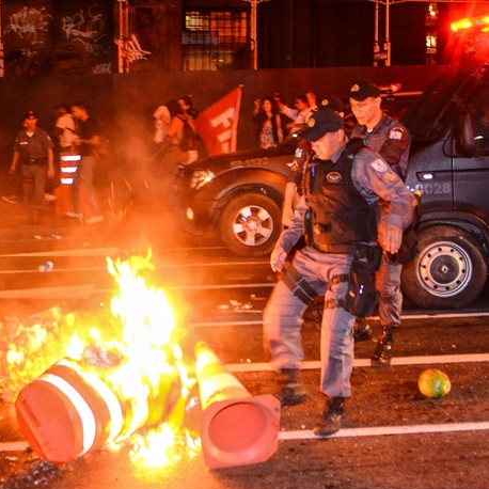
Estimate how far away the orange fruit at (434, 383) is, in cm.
616.8
